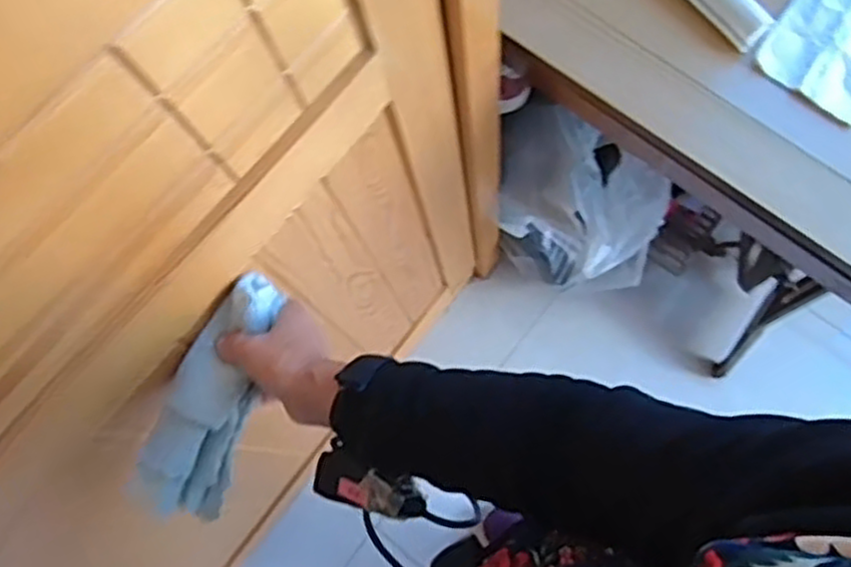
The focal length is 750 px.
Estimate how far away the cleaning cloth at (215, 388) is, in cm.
58.3
